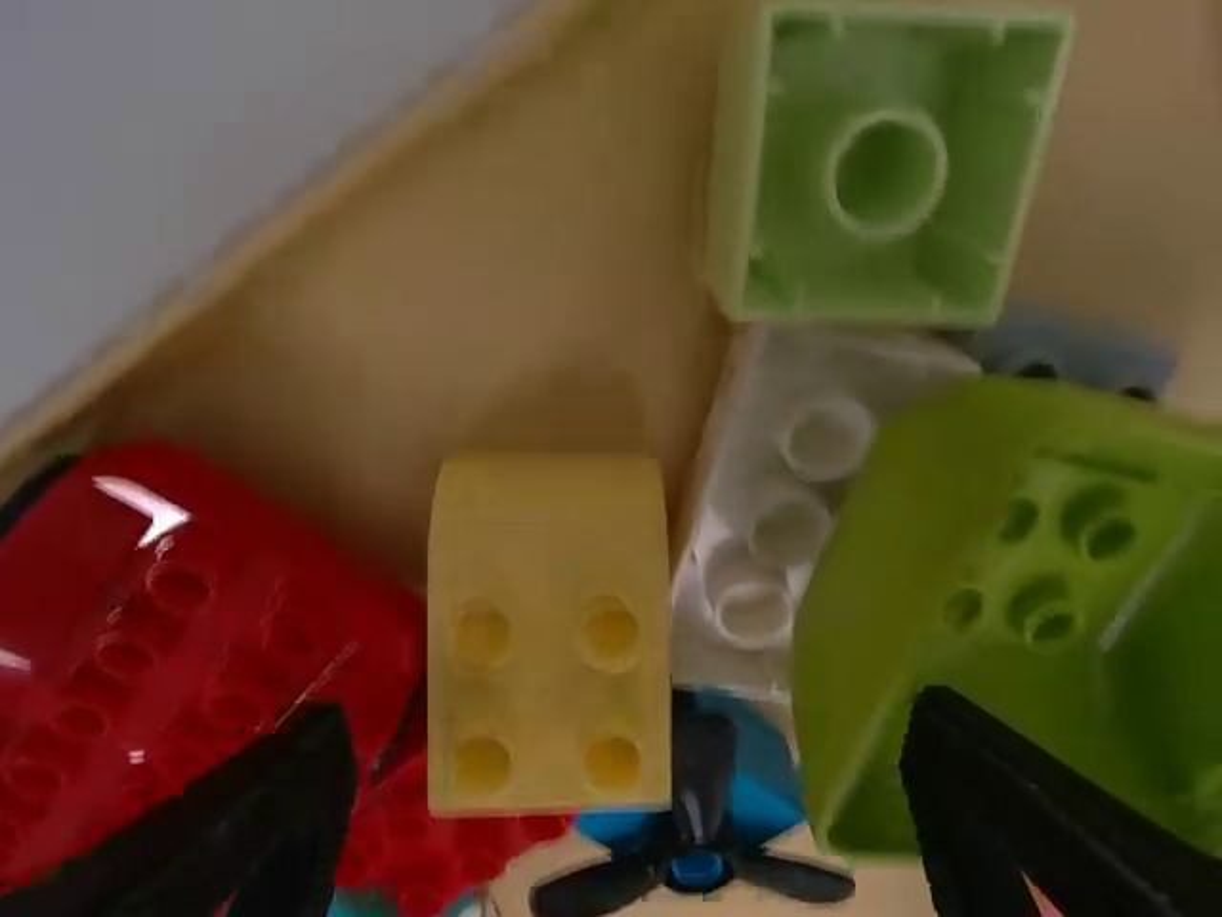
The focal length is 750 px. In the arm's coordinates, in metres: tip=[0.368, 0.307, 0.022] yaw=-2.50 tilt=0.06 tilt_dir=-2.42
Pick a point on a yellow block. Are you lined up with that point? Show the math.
Yellow block: at (548, 681)
Spot straight below the gripper: (628, 703)
Gap right in the image ≈ -0.011 m
Gap up in the image ≈ 0.002 m
Image right, in the arm's axes = (cos(yaw), sin(yaw)) = (cos(-2.50), sin(-2.50)) = (-0.801, -0.598)
Image up, in the arm's axes = (-sin(yaw), cos(yaw)) = (0.598, -0.801)
Move = gap right * image right + gap up * image up = -0.011 * (-0.801, -0.598) + 0.002 * (0.598, -0.801) = (0.010, 0.005) m
New position = tip + move = (0.368, 0.307) + (0.010, 0.005) = (0.378, 0.312) m
Length of the move = sqrt(0.010^2 + 0.005^2) = 0.011 m
Lined up (within 0.02 m)? 0.011 < 0.02, so yes
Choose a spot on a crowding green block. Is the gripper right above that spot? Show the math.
Crowding green block: at (890, 554)
Spot straight below the gripper: (628, 703)
Gap right in the image ≈ 0.035 m
Gap up in the image ≈ 0.017 m
Image right, in the arm's axes = (cos(yaw), sin(yaw)) = (cos(-2.50), sin(-2.50)) = (-0.801, -0.598)
Image up, in the arm's axes = (-sin(yaw), cos(yaw)) = (0.598, -0.801)
Move = gap right * image right + gap up * image up = 0.035 * (-0.801, -0.598) + 0.017 * (0.598, -0.801) = (-0.018, -0.035) m
New position = tip + move = (0.368, 0.307) + (-0.018, -0.035) = (0.350, 0.272) m
Length of the move = sqrt((-0.018)^2 + (-0.035)^2) = 0.039 m
Lined up (within 0.02 m)? 0.039 >= 0.02, so no
